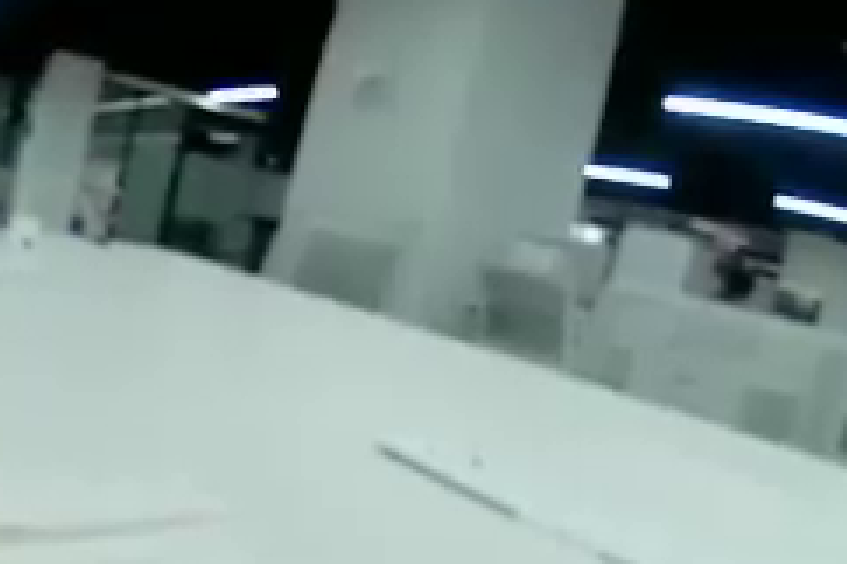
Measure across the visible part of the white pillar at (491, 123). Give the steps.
Actual span ≈ 142.6 cm
Endpoints: (315, 79), (594, 149)
Span in pixels = √((594 − 315)² + (149 − 79)²) = 288 px
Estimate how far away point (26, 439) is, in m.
0.312
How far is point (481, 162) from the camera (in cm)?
309.9
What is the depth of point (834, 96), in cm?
398.3
